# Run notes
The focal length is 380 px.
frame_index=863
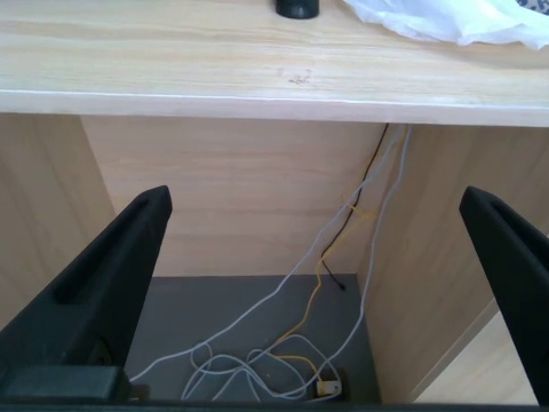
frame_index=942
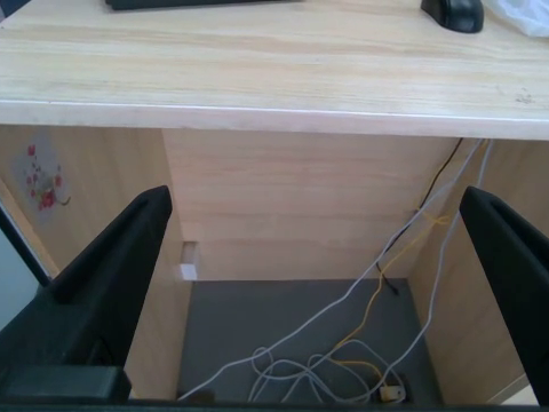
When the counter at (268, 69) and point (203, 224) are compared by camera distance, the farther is point (203, 224).
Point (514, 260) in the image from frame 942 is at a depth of 9.8 cm.
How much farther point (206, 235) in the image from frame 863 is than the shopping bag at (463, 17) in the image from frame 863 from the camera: 74.9 cm.
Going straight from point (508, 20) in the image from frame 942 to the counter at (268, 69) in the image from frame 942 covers 30.9 cm.
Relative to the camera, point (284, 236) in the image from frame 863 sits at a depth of 110.6 cm.
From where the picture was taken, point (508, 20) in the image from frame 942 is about 41.6 cm away.
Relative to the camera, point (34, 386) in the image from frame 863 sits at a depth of 6.3 cm.
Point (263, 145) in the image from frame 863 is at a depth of 87.9 cm.
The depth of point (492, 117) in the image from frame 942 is 28.2 cm.
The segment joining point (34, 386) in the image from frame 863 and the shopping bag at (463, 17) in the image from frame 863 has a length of 41.9 cm.
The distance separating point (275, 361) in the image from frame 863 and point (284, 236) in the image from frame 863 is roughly 35.7 cm.
